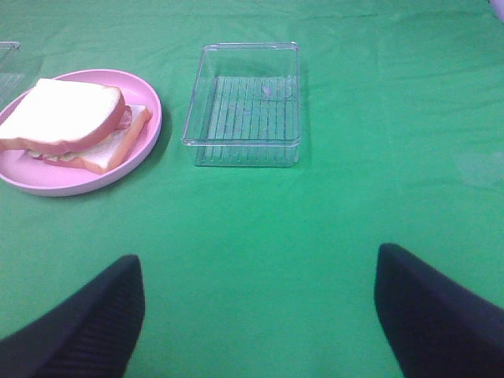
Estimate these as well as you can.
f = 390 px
What lateral offset do the fingertips have to make up to be aligned with the plate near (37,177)? Reply in plain English.
=> Estimate: 24.6cm left.
How far forward, along the gripper's axis, is the plate from the tips of the jaws? Reply in plain English.
=> Approx. 33.9cm.
